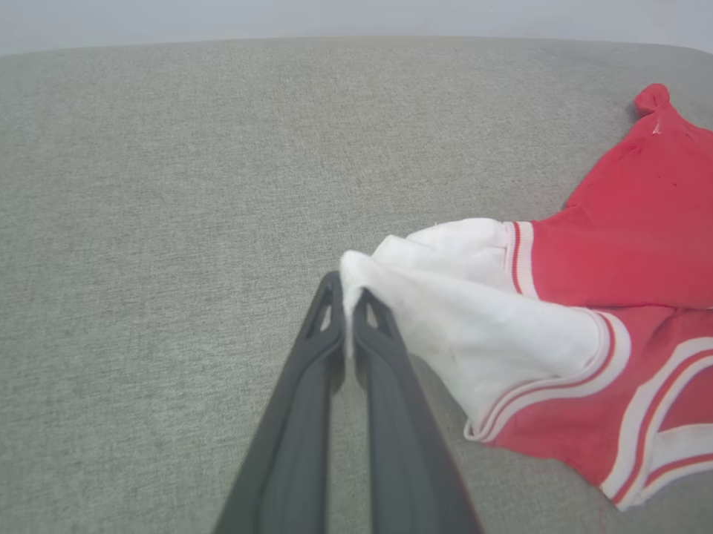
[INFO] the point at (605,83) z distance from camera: 35 centimeters.
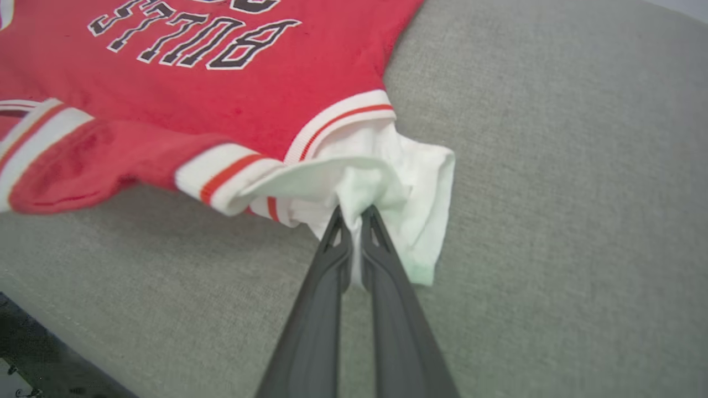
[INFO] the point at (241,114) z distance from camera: 16 centimeters.
